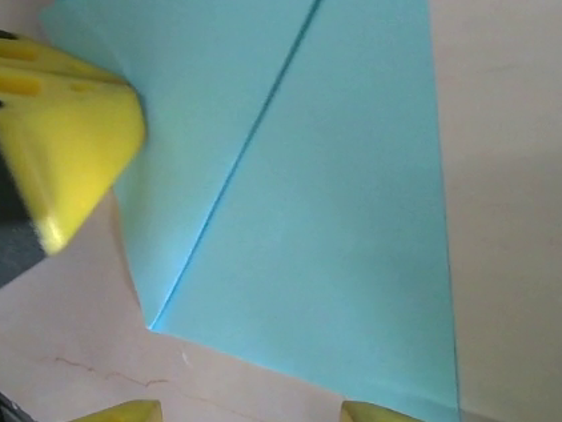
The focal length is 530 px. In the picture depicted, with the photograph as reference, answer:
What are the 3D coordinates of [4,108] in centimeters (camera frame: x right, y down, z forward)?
(-5.3, -2.0, 9.8)

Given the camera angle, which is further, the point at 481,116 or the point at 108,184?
the point at 108,184

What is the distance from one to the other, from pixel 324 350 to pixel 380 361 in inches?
0.56

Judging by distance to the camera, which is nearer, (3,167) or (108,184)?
(3,167)

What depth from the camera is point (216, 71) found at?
0.364 feet

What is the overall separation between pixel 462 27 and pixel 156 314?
12.1 centimetres

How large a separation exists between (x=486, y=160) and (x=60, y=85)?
0.289 ft

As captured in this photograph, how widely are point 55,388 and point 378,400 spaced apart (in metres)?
0.203

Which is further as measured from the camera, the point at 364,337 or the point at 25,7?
the point at 25,7

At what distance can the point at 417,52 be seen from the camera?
0.083 m

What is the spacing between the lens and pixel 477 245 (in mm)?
87

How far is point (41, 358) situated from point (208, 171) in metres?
0.186

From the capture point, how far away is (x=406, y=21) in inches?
3.25

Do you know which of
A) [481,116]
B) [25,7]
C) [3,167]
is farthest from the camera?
[25,7]

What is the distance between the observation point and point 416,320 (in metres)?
0.099

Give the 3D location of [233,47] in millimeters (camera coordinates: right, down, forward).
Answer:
(-10, -33, 106)

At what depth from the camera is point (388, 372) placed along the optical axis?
0.353 feet

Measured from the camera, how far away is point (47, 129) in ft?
0.343

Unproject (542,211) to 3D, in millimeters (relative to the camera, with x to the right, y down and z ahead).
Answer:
(38, 0, 79)

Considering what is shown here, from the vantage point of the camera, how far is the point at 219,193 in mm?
123

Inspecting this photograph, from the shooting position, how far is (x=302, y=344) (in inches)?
4.78

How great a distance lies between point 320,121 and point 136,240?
0.259ft

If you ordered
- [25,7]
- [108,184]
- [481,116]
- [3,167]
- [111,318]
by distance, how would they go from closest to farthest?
[481,116], [3,167], [108,184], [25,7], [111,318]
